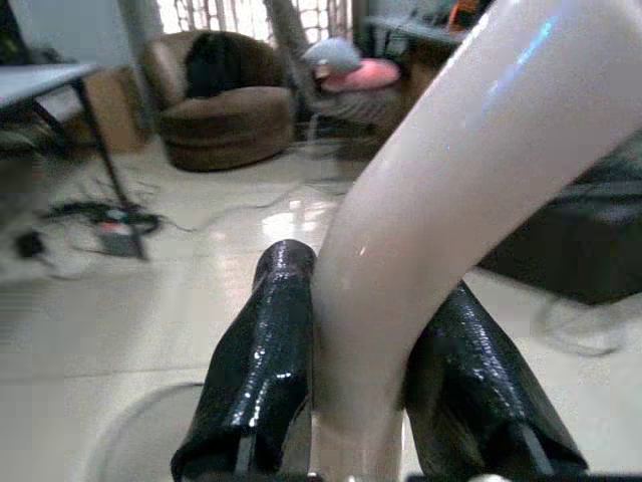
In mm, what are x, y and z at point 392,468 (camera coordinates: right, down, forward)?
(16, 50, 87)

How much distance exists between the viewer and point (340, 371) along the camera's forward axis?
0.235 ft

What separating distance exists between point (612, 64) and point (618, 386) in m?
1.06

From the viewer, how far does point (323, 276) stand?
0.07 m

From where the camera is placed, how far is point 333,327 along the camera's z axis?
0.07m

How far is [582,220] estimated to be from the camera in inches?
37.88

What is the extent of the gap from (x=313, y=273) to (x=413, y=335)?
0.02m

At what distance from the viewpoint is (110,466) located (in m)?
0.58

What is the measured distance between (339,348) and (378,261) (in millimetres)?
18

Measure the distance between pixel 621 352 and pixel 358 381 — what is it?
3.705 ft

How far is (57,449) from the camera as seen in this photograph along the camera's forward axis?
0.85 metres

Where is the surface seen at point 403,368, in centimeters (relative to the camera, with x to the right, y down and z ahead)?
(1.4, 2.3, 7.1)

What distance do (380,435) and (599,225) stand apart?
107.9cm

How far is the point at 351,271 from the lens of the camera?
6.5 cm

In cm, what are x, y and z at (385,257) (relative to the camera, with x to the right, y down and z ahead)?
(1.0, 0.3, 6.1)

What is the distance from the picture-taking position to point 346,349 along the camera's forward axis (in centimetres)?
6.9

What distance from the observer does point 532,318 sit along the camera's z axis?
1033 mm
